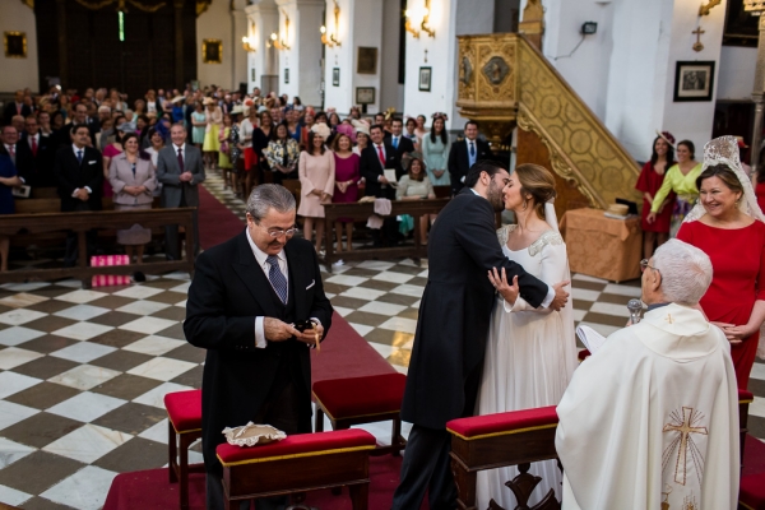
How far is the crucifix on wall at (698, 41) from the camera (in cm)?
1058.6
